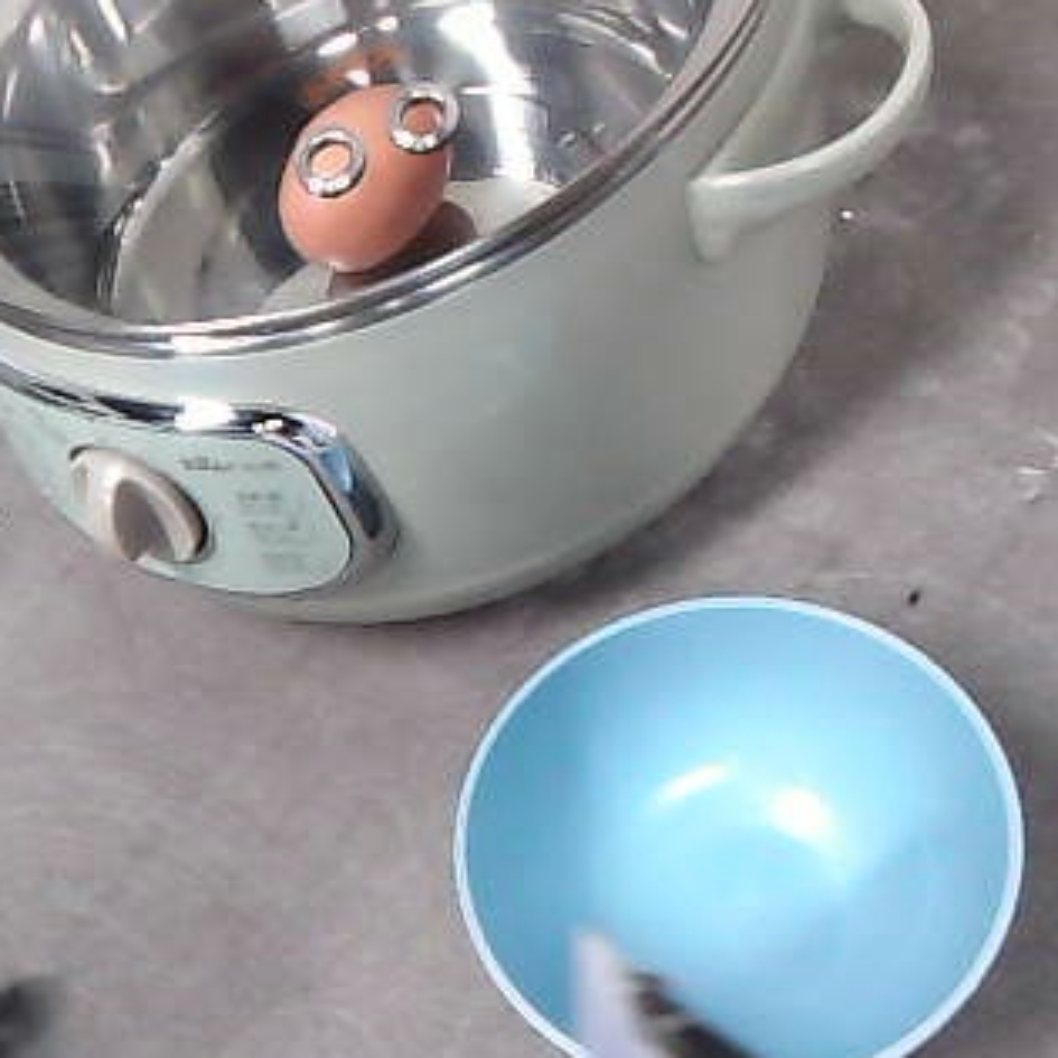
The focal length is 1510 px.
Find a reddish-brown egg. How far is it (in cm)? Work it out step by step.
Position in the image: (357, 189)
Edges: (283, 179), (448, 179)
Size in the image = 448 - 283 = 165 px
Actual size ≈ 4.7 cm
Distance from the camera = focal length · actual size / size in the image = 1510 · 4.7 / 165 = 43.0 cm
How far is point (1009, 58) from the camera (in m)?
0.48
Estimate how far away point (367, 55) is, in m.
0.47
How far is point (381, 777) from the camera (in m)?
0.43
